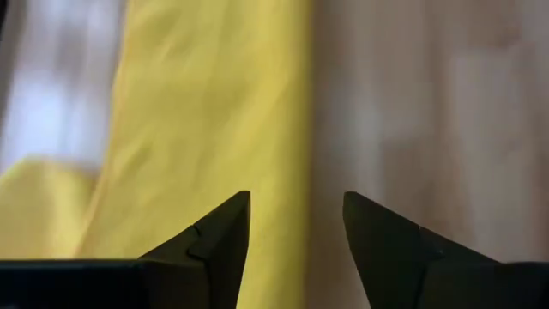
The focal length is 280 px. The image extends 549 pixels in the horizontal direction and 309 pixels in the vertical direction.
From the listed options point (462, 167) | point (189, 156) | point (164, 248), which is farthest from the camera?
point (189, 156)

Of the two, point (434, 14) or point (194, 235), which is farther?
point (434, 14)

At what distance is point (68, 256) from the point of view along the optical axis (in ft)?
0.604

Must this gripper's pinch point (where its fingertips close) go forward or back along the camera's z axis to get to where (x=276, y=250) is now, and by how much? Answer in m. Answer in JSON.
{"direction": "forward", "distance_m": 0.048}

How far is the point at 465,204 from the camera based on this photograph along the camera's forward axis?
14.7 cm

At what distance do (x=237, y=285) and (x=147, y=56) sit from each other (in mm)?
185

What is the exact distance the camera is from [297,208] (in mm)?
161

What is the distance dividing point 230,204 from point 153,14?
191 millimetres

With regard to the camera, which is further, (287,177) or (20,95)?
(20,95)

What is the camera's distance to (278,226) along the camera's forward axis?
0.525 feet

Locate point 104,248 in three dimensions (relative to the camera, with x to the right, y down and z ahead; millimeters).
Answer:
(-113, 60, 180)

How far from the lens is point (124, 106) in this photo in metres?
0.198

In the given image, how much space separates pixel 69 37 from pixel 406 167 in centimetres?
28.1

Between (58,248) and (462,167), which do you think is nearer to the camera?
(462,167)

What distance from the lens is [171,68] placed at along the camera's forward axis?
0.197 m

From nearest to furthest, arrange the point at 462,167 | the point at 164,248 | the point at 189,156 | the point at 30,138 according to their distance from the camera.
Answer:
the point at 164,248 < the point at 462,167 < the point at 189,156 < the point at 30,138

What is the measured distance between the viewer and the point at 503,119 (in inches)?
5.93

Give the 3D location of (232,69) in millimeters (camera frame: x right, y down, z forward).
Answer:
(-30, -59, 189)

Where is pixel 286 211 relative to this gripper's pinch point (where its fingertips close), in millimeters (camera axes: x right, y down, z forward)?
(-4, 12, 52)

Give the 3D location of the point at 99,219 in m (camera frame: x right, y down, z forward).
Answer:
(-0.120, 0.042, 0.187)

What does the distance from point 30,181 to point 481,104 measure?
29.4 centimetres

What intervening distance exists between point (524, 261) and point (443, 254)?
0.121m

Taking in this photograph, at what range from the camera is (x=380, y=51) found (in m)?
0.173

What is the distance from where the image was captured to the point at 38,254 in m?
0.189

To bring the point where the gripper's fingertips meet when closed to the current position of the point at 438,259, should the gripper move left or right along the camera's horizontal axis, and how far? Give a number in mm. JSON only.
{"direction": "right", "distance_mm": 24}

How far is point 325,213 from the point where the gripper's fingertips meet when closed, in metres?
0.058

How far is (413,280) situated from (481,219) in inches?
4.45
